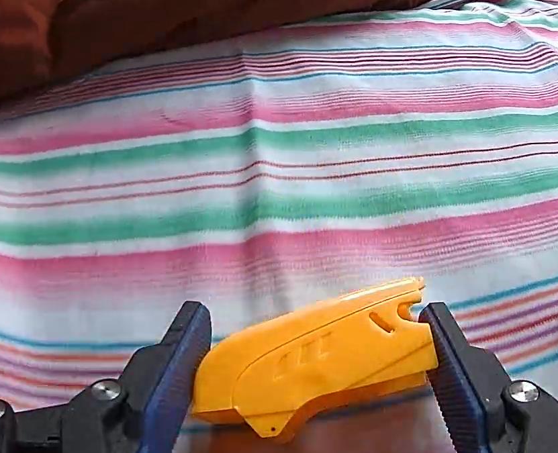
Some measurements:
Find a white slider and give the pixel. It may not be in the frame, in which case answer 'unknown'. unknown
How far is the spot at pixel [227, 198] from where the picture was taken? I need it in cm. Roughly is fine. 17
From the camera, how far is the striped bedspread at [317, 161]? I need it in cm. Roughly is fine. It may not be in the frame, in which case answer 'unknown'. 19
